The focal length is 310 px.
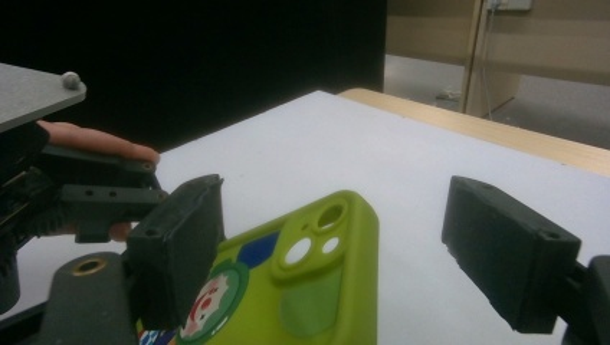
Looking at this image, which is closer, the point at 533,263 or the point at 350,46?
the point at 533,263

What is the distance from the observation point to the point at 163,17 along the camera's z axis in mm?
907

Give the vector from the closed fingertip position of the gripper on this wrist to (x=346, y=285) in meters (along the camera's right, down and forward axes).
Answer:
(0.003, 0.026, -0.023)

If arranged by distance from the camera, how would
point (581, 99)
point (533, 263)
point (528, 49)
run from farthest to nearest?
point (581, 99) > point (528, 49) > point (533, 263)

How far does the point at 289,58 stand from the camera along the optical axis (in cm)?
132.6

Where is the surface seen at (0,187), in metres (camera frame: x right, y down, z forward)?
(-0.125, 0.006, 0.128)

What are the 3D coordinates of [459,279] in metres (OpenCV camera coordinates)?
(0.114, 0.079, 0.229)

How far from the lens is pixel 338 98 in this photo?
1.788 feet

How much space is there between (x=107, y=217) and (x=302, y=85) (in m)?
1.343

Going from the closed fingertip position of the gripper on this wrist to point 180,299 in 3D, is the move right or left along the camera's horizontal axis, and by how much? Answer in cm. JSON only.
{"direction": "left", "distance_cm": 3.6}

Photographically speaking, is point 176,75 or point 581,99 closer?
point 176,75

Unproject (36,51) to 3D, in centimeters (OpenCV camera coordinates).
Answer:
(-62.3, -28.3, 72.2)

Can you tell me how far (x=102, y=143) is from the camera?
0.163 metres

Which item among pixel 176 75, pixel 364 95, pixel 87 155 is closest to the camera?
pixel 87 155

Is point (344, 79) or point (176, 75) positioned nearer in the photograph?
point (176, 75)

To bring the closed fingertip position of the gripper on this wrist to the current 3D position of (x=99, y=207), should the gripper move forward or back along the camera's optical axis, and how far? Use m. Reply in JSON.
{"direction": "forward", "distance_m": 0.042}

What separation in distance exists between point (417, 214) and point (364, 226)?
0.666 feet

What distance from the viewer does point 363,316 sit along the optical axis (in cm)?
8.2

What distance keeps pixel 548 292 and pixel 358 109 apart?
448 mm

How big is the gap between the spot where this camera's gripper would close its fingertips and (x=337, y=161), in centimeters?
27.3

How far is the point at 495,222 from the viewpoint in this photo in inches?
3.07

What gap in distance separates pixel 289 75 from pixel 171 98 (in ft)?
1.781

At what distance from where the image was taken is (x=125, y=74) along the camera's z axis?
2.866 ft

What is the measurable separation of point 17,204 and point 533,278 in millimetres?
180

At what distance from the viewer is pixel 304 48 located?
136.5 cm

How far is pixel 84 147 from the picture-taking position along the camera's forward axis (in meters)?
0.159

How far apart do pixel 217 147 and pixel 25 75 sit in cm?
34.3
